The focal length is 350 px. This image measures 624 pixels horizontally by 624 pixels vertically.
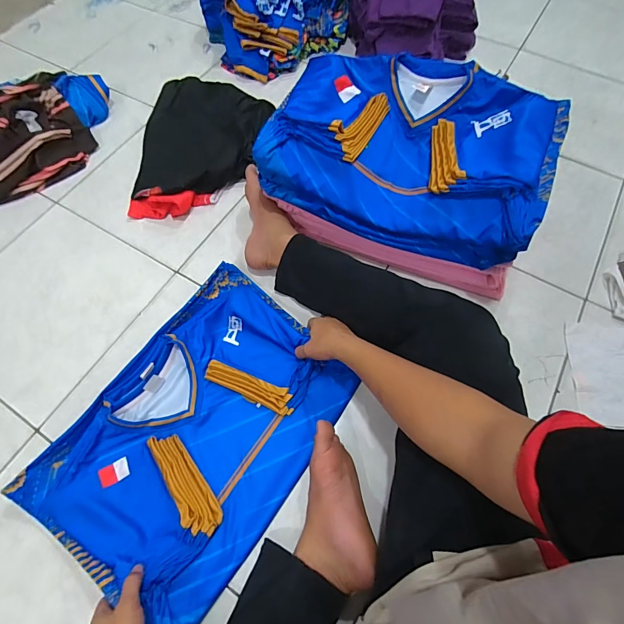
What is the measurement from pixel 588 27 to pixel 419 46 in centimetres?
66.5

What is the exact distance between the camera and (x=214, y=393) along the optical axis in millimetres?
668

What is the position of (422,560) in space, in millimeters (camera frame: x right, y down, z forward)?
(136, 306, 437)

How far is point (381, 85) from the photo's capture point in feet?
2.37

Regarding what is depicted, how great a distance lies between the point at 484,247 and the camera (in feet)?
2.02

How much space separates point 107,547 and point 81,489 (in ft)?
0.35

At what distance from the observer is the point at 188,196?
2.773 ft

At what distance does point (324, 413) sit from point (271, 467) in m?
0.13

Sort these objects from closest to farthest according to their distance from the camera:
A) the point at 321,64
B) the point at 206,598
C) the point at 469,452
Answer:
1. the point at 469,452
2. the point at 206,598
3. the point at 321,64

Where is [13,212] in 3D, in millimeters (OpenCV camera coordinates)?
(-734, -246, 873)

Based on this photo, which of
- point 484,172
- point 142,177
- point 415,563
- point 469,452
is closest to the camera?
point 469,452

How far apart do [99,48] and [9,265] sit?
812 millimetres

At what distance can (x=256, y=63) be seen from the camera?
102.2cm

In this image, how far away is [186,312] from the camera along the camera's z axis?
2.369ft

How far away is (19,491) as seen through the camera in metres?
0.59

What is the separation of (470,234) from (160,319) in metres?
0.63

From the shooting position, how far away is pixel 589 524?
10.67 inches

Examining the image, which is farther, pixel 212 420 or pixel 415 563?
pixel 212 420

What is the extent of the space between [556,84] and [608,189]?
391mm

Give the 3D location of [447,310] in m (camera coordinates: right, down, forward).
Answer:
(0.213, -0.003, 0.559)

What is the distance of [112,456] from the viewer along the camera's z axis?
62.6 cm

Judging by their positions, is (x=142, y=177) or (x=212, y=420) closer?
(x=212, y=420)

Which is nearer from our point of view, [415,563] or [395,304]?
[415,563]
